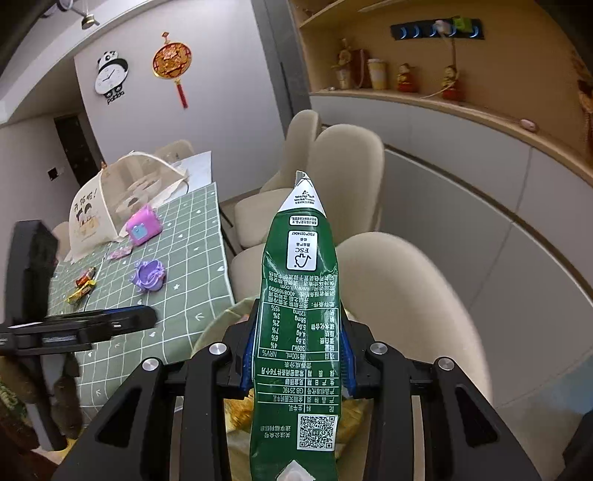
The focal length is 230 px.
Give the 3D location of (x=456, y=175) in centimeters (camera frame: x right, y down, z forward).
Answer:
(45.2, -20.8, 51.1)

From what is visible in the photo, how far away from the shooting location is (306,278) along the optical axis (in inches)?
3.89

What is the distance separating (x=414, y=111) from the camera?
0.54 m

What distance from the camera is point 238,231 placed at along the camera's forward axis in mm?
1117

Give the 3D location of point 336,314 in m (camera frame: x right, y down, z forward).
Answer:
(0.016, 0.027, 0.091)

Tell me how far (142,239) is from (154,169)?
446 millimetres

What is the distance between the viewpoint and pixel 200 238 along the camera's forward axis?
0.50 metres

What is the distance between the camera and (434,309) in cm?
16.1

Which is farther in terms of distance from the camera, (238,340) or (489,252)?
(489,252)

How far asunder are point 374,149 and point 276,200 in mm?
802

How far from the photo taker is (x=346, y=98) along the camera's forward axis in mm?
857

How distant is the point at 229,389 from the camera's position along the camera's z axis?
0.06m

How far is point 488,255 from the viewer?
18.83 inches

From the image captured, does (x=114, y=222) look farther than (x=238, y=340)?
Yes

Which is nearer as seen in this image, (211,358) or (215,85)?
(211,358)

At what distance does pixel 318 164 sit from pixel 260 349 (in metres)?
0.75

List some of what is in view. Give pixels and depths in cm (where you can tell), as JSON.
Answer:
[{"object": "mesh food cover", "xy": [129, 185]}, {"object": "flattened green milk carton", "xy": [300, 281], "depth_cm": 9.8}]

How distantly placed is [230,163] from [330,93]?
1413 mm
